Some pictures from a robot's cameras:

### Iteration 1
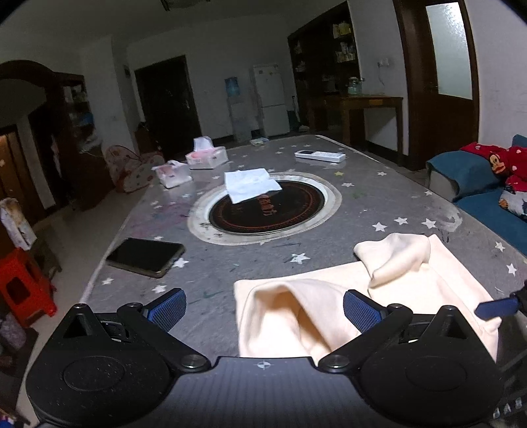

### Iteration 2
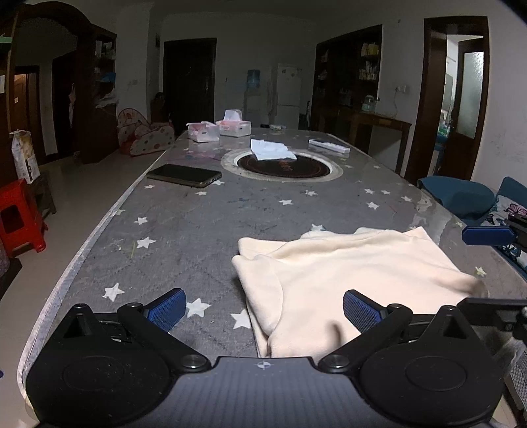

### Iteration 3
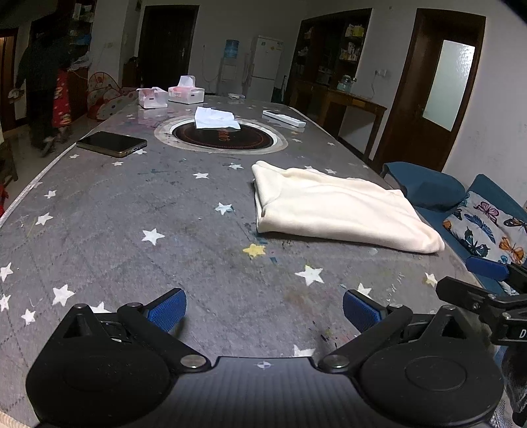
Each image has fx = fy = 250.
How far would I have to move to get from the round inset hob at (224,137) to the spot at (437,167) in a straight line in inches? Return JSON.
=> {"result_in": 79.0}
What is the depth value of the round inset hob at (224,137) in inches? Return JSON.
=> {"result_in": 20.8}
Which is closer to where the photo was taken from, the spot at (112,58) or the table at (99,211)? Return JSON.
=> {"result": "table at (99,211)"}
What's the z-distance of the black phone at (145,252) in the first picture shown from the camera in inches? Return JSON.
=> {"result_in": 15.5}
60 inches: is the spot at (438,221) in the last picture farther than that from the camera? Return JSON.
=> {"result": false}
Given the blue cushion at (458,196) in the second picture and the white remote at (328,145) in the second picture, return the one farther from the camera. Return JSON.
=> {"result": "blue cushion"}
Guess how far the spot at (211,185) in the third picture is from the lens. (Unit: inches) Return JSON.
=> {"result_in": 13.0}
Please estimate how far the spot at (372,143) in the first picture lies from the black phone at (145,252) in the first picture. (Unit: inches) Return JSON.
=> {"result_in": 120.6}
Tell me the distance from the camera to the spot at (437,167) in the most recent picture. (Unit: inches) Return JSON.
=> {"result_in": 66.5}
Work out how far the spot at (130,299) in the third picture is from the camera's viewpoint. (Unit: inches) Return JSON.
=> {"result_in": 6.7}
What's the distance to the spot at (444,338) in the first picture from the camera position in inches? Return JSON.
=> {"result_in": 2.3}
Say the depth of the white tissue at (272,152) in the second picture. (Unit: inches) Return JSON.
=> {"result_in": 27.4}
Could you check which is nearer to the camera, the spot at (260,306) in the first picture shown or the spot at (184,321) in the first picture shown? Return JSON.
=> {"result": "spot at (260,306) in the first picture shown"}
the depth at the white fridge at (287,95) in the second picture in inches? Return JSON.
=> {"result_in": 163.4}
